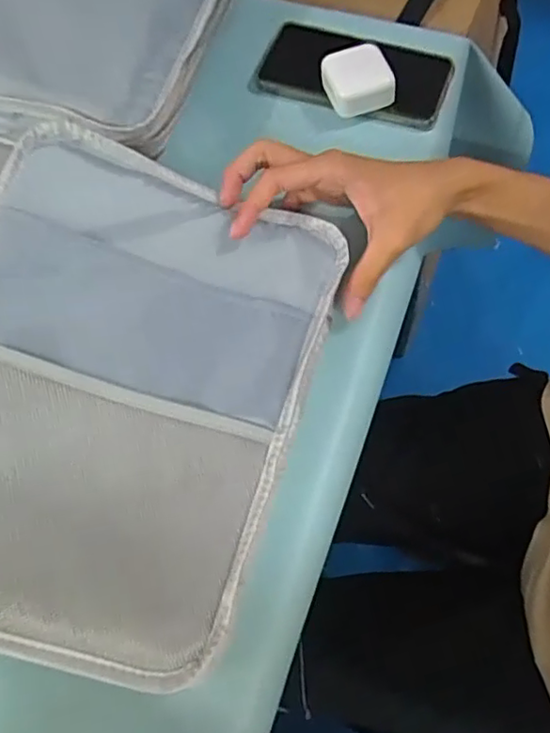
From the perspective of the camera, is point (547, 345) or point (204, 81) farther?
point (547, 345)

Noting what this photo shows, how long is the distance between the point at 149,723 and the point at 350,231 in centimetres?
36.4

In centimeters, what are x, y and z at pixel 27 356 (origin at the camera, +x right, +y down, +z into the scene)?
(-14.4, -0.5, 38.5)

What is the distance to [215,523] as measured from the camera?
35.9cm

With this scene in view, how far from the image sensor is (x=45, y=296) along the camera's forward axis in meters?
0.396

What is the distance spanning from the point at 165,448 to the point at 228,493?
0.049 meters

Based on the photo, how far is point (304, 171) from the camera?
0.411m

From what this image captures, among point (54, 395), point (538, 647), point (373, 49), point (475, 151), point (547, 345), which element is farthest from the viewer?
point (547, 345)

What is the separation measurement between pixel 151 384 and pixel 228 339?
0.185 feet

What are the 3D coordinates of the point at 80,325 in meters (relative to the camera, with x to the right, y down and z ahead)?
(-0.117, -0.024, 0.396)

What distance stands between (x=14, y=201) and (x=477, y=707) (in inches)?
20.19

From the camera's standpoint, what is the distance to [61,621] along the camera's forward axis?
0.339m

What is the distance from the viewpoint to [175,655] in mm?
329

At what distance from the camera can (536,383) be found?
556 mm

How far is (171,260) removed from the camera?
41.9 centimetres

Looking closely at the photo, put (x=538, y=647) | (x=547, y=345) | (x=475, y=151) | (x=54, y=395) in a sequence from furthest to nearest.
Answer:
1. (x=547, y=345)
2. (x=475, y=151)
3. (x=538, y=647)
4. (x=54, y=395)

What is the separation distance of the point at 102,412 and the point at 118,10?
0.337 metres

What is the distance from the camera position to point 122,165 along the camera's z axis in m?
0.440

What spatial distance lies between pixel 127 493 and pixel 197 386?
0.077m

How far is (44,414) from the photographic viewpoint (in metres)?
0.377

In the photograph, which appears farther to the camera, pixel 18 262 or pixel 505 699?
pixel 505 699

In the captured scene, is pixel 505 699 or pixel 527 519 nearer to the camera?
pixel 505 699

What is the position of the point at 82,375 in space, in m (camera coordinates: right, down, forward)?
(-0.114, 0.007, 0.388)
